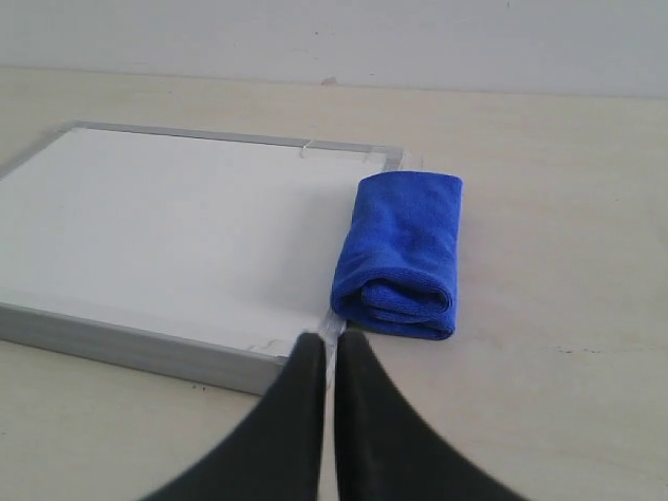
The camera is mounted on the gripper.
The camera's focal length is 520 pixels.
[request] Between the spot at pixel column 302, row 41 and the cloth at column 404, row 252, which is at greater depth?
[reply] The spot at pixel column 302, row 41
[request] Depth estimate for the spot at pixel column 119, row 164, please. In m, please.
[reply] About 0.543 metres
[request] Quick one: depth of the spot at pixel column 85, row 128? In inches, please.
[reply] About 24.4 inches
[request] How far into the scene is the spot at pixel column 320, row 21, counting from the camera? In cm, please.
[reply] About 63.2 centimetres
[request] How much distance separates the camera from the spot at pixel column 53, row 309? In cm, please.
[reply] About 37.6 centimetres
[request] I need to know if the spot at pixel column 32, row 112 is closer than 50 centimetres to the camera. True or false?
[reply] False
